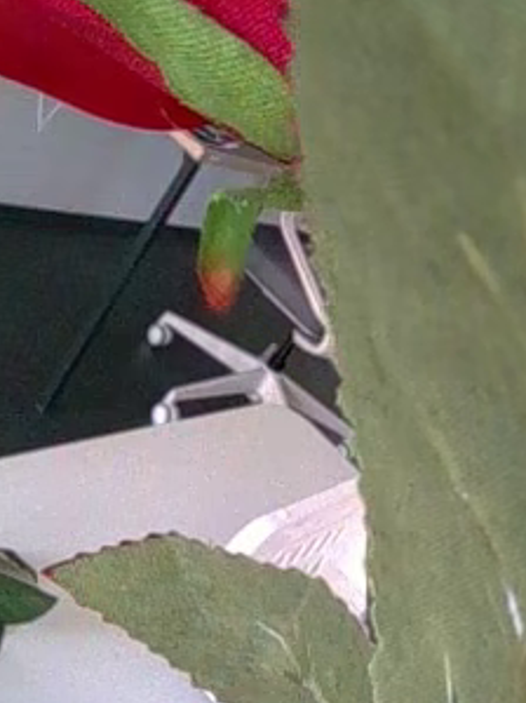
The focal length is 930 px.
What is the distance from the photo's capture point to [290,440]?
3.392 feet

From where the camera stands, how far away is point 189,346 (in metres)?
2.93

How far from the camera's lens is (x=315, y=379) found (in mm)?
3121

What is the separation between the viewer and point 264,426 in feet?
3.36

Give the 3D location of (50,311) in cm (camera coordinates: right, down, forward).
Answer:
(-57.3, -10.7, 260.3)

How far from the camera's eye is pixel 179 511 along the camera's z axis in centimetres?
81.0

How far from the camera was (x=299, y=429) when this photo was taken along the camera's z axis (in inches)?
42.00

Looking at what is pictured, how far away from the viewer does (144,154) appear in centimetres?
304.7

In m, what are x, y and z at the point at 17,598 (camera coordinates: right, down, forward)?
(-0.151, 0.154, 0.588)

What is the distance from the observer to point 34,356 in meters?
2.39

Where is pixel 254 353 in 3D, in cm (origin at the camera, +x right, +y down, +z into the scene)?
(-2.2, 0.9, 303.5)

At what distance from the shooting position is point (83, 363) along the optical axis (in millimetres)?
2486
